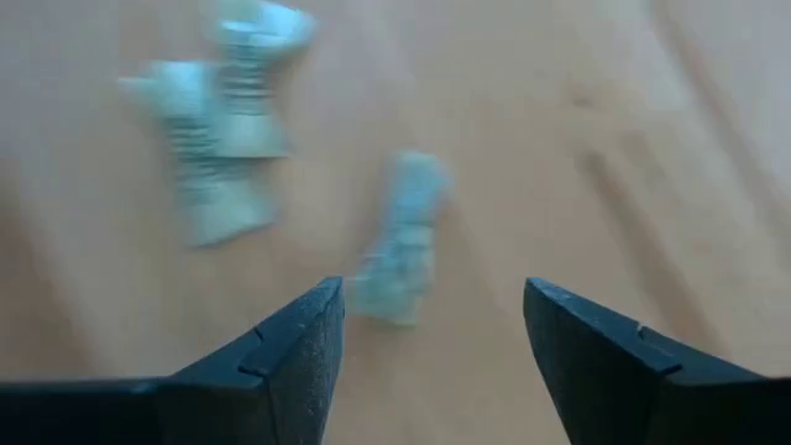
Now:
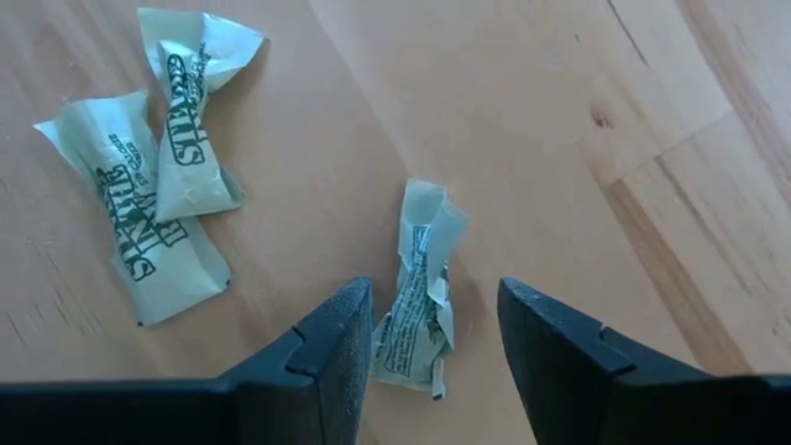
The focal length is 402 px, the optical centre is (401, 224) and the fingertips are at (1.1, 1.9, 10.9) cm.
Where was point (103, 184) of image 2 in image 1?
[175, 128]
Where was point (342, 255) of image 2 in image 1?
[365, 203]
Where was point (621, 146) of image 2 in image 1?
[597, 124]
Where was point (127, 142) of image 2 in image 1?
[198, 98]
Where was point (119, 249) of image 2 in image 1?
[184, 179]
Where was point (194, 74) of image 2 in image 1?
[254, 46]
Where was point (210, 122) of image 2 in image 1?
[267, 85]
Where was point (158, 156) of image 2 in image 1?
[222, 110]
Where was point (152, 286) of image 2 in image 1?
[208, 212]
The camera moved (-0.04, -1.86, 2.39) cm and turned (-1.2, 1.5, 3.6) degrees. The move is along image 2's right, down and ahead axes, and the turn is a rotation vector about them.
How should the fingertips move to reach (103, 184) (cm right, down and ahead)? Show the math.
Same point in image 1: (175, 128)
Lens distortion: small
Without the rotation = (175, 128) rotated by (1.2, -1.5, -3.6) degrees = (154, 133)
Disparity in x = 154 - 103 = 51 px
Pixels from centre = 154 - 401 = -247 px
Depth = (focal length * move right - pixels from centre * move ahead) / disparity = (402 * (-0.04) - (-247) * 2.39) / 51 = (-16.08 - (-590.33)) / 51 = 574.25 / 51 = 11.3 cm
Right of the camera = (x - centre x) * depth / focal length = (103 - 401) * 11.3 / 402 = -8.4 cm
Down from the camera = (y - centre y) * depth / focal length = (184 - 224) * 11.3 / 402 = -1.1 cm
Offset = (right, down, depth) - fingertips = (-8.4, -1.1, 11.3) - (1.1, 1.9, 10.9) = (-9.5, -3.0, 0.4) cm
Is that point where the fingertips would close? no
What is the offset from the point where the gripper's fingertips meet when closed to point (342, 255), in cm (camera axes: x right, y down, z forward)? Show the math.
Same point in image 1: (365, 203)
Lens distortion: small
Without the rotation = (365, 203) rotated by (1.2, -1.5, -3.6) degrees = (353, 197)
Disparity in y = 197 - 255 = -58 px
Pixels from centre = 197 - 224 = -27 px
Depth = (focal length * move down - pixels from centre * move ahead) / disparity = (402 * (-1.86) - (-27) * 2.39) / (-58) = (-747.72 - (-64.53)) / (-58) = -683.19 / (-58) = 11.8 cm
Right of the camera = (x - centre x) * depth / focal length = (342 - 401) * 11.8 / 402 = -1.7 cm
Down from the camera = (y - centre y) * depth / focal length = (255 - 224) * 11.8 / 402 = 0.9 cm
Offset = (right, down, depth) - fingertips = (-1.7, 0.9, 11.8) - (1.1, 1.9, 10.9) = (-2.8, -1.0, 0.9) cm
Is that point where the fingertips would close? maybe
